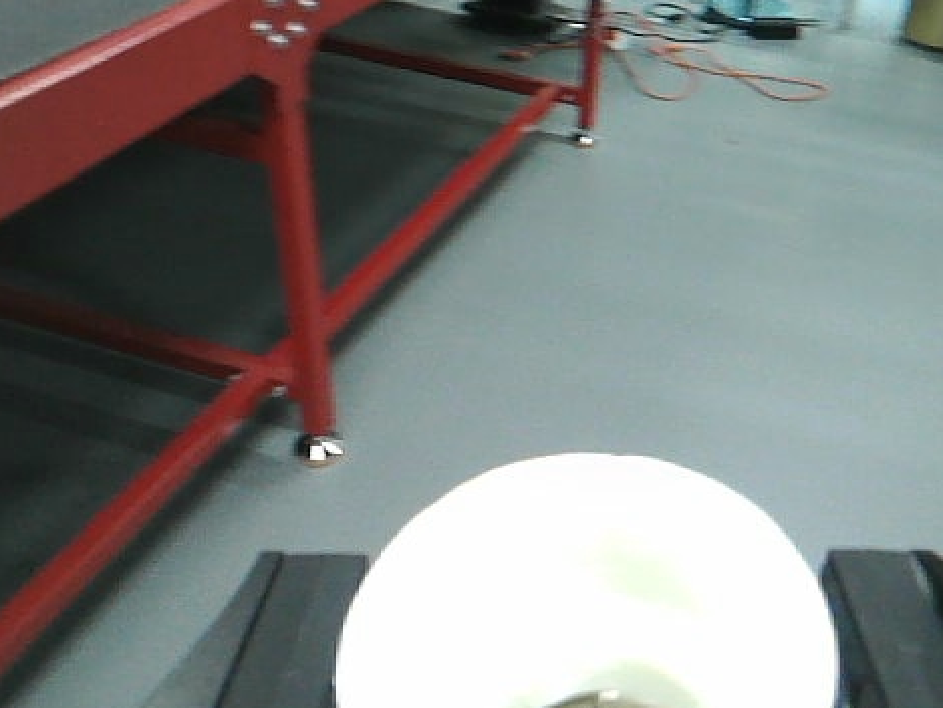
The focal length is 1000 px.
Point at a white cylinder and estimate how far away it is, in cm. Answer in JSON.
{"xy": [565, 575], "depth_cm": 12.2}
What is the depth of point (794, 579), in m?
0.113
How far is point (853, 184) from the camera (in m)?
2.642
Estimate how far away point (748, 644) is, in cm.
11.0
